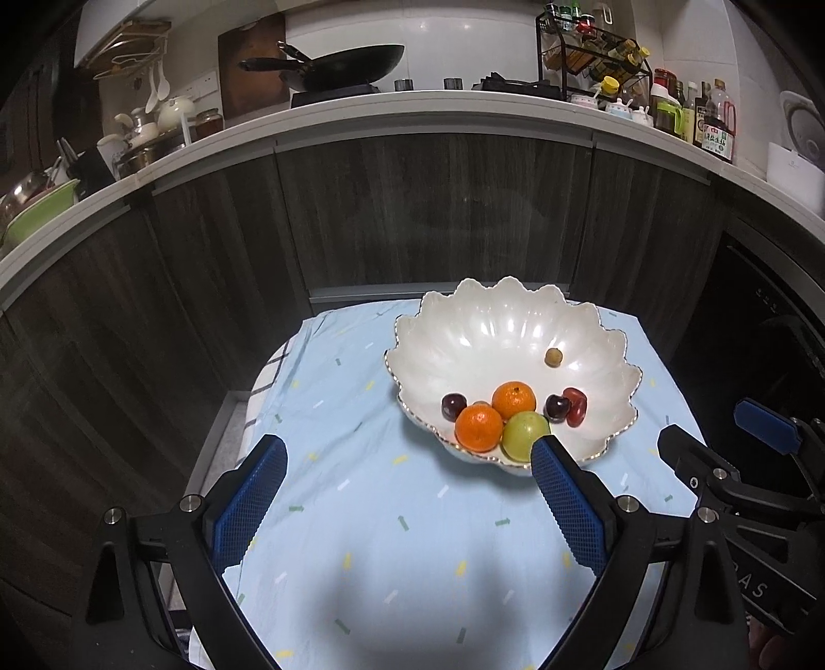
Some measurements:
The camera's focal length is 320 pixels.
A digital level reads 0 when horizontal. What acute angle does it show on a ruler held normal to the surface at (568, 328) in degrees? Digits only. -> 38
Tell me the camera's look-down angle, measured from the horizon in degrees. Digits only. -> 39
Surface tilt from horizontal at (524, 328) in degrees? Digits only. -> 43
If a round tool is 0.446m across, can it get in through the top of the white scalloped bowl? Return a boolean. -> false
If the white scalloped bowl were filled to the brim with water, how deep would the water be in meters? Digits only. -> 0.063
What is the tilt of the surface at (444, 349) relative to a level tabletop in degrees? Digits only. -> 41
